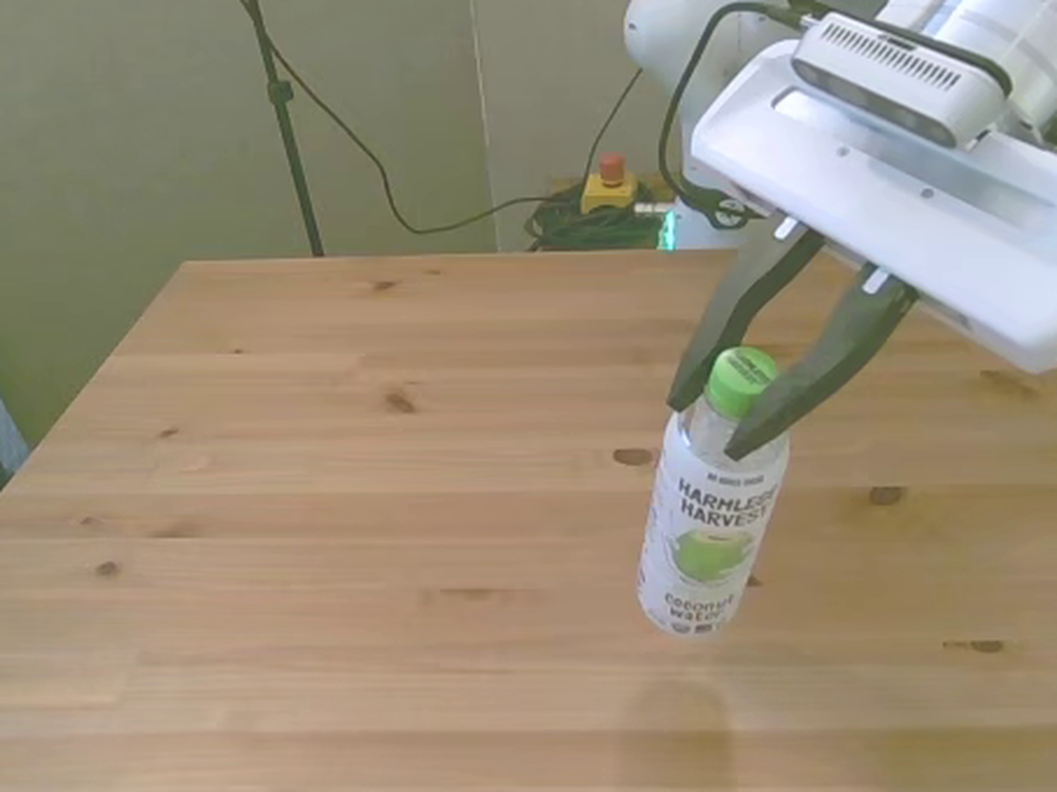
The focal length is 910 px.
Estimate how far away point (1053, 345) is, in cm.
34.5
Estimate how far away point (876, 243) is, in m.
0.38
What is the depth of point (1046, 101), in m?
0.37
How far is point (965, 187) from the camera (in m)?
0.38
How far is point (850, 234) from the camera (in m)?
0.39
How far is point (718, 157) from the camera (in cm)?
44.0
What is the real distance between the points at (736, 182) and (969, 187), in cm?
11.3
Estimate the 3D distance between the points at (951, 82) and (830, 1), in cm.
7.7
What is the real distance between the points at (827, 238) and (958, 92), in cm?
8.5
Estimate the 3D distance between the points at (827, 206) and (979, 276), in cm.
7.3
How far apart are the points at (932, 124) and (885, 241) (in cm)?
5.5
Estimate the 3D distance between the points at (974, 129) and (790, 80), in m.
0.09
